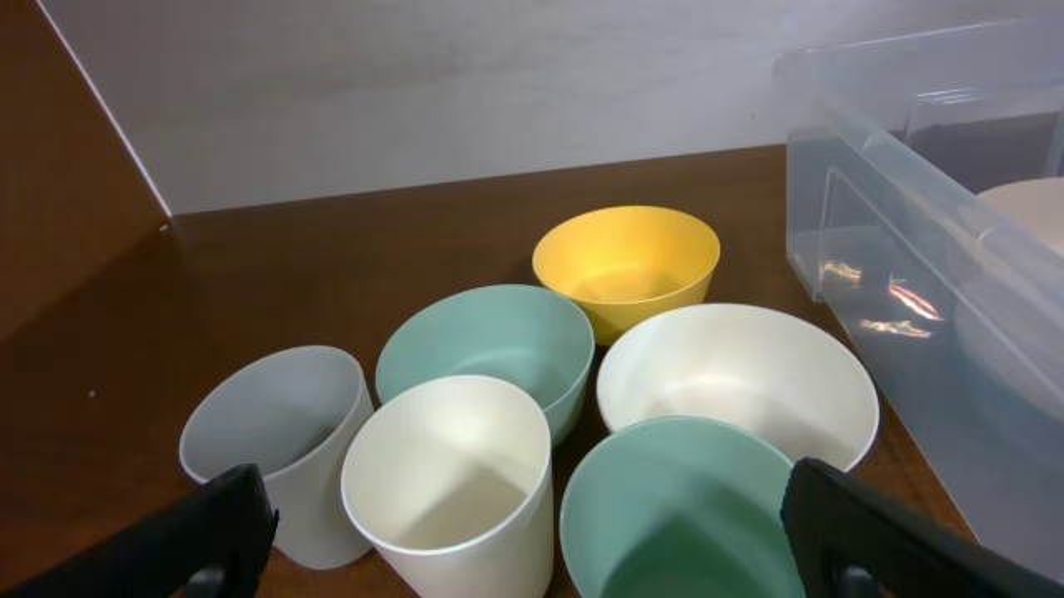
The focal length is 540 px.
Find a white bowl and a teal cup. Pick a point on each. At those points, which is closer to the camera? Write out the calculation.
White bowl: pixel (722, 362), depth ≈ 29.6 cm
Teal cup: pixel (507, 331), depth ≈ 34.5 cm
Comparison: 29.6 < 34.5
Closer to the camera: white bowl
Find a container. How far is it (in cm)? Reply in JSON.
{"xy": [928, 125], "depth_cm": 35.5}
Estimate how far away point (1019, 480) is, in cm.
18.4
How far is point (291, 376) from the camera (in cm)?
25.6
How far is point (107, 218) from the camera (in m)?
0.59
